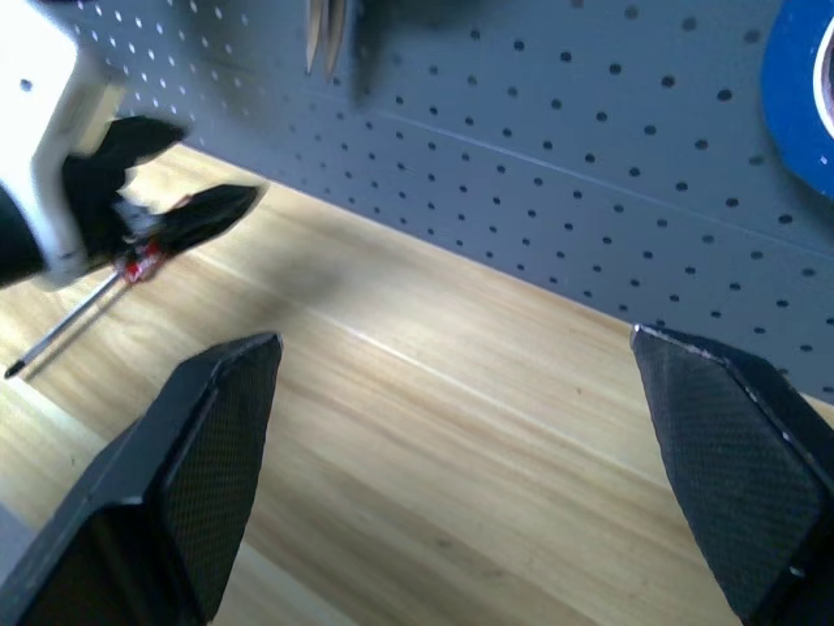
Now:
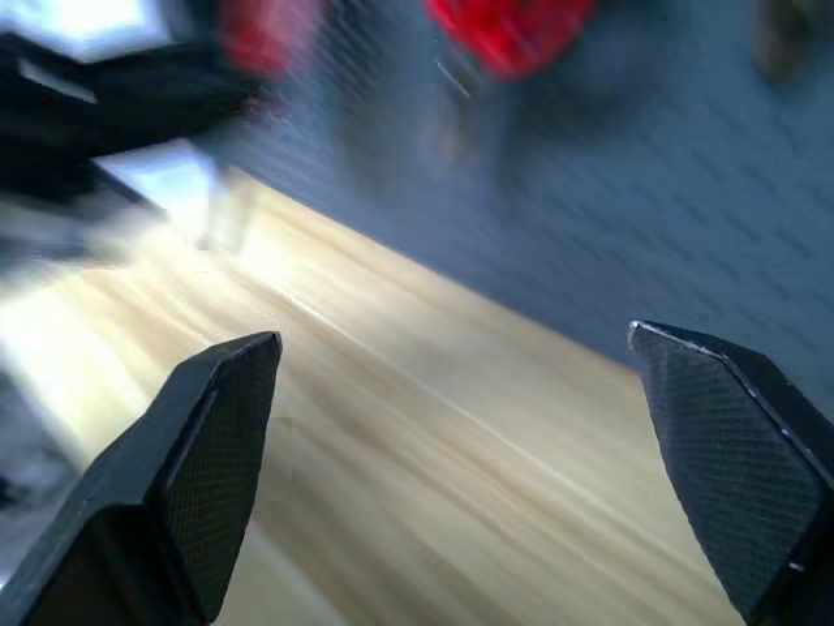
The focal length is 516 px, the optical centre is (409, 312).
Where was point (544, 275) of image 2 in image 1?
[413, 183]
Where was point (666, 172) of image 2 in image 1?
[514, 59]
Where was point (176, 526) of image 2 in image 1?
on the gripper
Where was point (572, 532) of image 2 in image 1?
[456, 423]
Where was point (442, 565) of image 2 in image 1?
[334, 474]
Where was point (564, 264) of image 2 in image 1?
[431, 168]
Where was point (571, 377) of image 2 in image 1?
[447, 281]
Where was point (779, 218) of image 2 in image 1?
[618, 97]
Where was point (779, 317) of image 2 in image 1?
[625, 198]
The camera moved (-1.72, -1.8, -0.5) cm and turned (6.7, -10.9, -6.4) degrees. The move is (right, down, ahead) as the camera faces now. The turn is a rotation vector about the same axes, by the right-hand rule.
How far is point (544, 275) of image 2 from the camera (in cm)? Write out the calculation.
In image 1: (413, 183)
Lens distortion: small
Corrected for the turn = (413, 183) rotated by (-6.7, 10.9, 6.4) degrees = (522, 250)
Parallax in y = 250 − 275 = -25 px
Pixels from centre = 250 − 312 = -62 px
Depth = (focal length × move down − pixels from centre × move ahead) / parallax = (516 × (-1.8) − (-62) × (-0.5)) / (-25) = (-928.8 − 31) / (-25) = -959.8 / (-25) = 38.4 cm
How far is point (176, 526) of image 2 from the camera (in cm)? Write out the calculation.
In image 1: it moves with the camera, so can't triangulate
Estimated depth ≈ 6.0 cm
